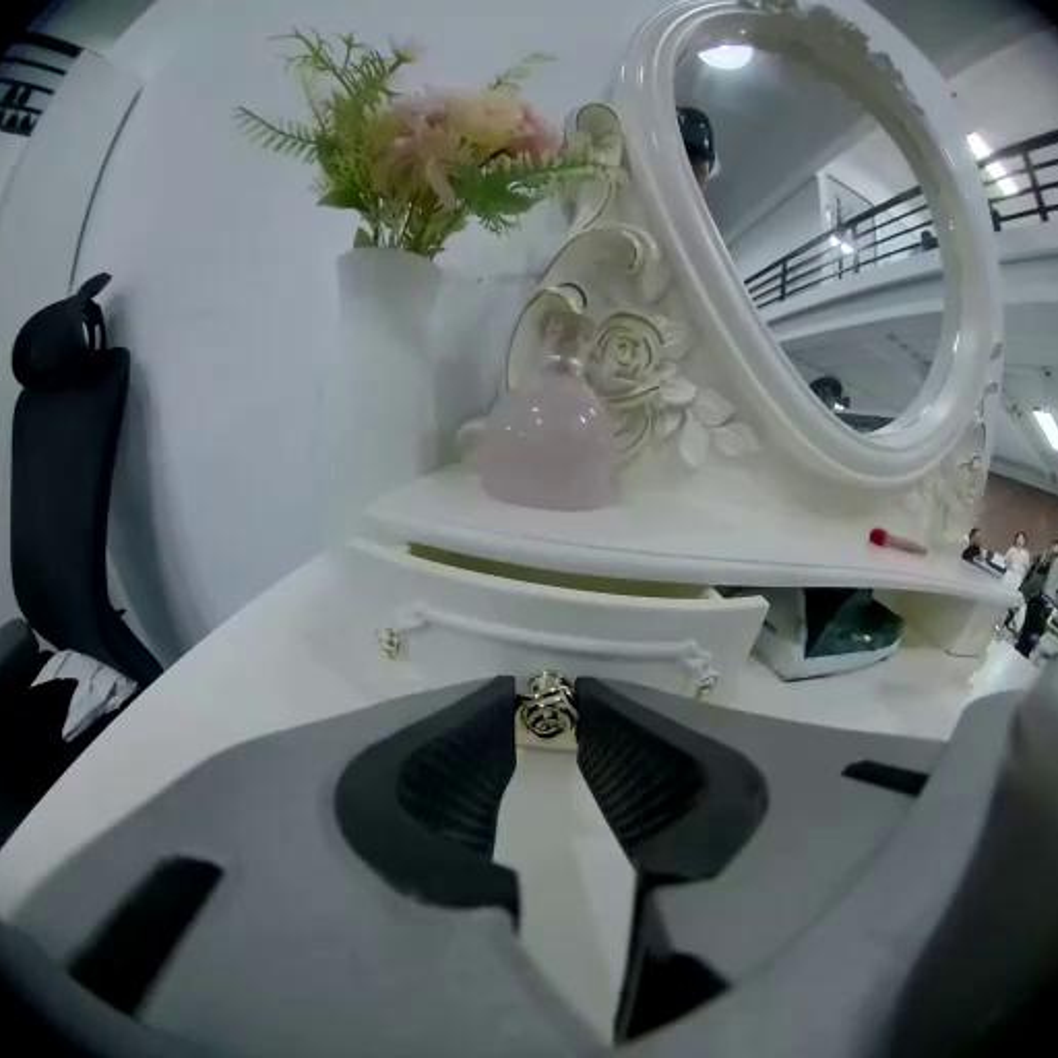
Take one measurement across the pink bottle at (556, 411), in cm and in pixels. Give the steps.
Physical size ≈ 6.3 cm
Edge pixels: (492, 411), (606, 411)
Apparent size = 606 − 492 = 114 px
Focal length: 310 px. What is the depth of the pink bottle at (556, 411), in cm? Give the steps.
Distance from the camera = focal length × physical size / apparent size = 310 × 6.3 / 114 = 17.1 cm
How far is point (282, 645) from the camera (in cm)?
15.3
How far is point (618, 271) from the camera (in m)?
0.193
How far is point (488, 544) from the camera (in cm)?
12.5
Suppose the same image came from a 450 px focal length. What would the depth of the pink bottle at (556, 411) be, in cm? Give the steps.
Distance from the camera = focal length × physical size / apparent size = 450 × 6.3 / 114 = 24.9 cm
